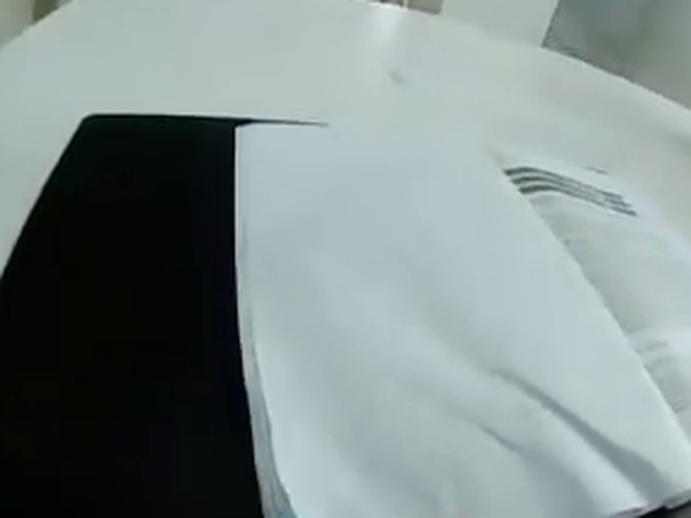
- Which is nearer in depth, the blank page near [416, 356] or point [358, 75]?
- the blank page near [416, 356]
- Which is nearer in depth, point [368, 118] or point [75, 8]?
- point [368, 118]
- Which is nearer in depth, point [128, 257] or point [411, 133]?
- point [128, 257]
- Which is nearer in depth, point [147, 468] or point [435, 377]?
- point [147, 468]
- What's the distance between the blank page near [416, 356] and point [435, 377]? (in centimeters)
- 1.2 cm
- Not the pixel distance, the real one: how far is point [411, 133] from point [147, 468]? (in centimeters)
- 31.6 cm
- Kindly provide the distance between point [75, 8] and point [358, 75]. (in centimeters)
- 45.4 cm
